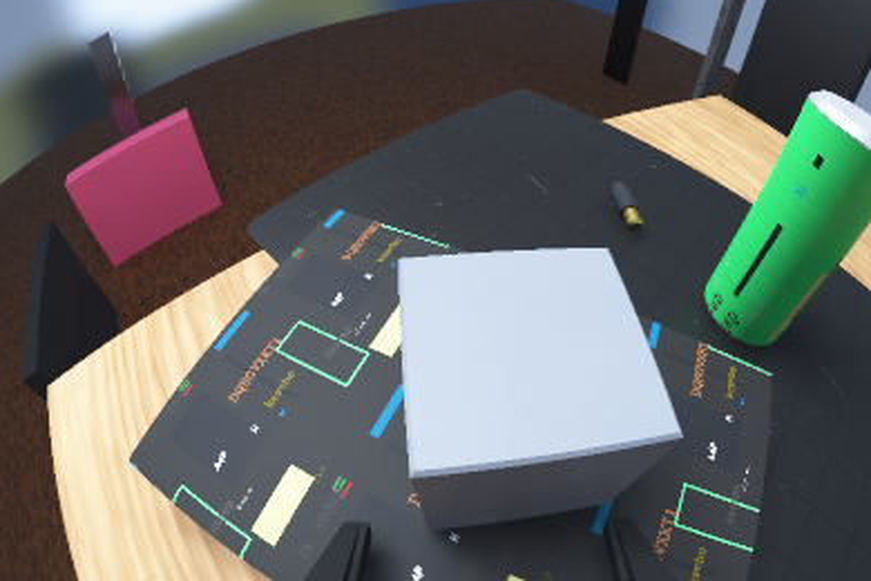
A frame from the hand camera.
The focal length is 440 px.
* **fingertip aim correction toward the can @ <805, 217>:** 135 millimeters right and 75 millimeters up
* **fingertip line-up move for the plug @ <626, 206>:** 89 millimeters right and 51 millimeters up
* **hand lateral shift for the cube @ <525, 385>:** 8 millimeters right
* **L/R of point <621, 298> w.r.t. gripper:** right
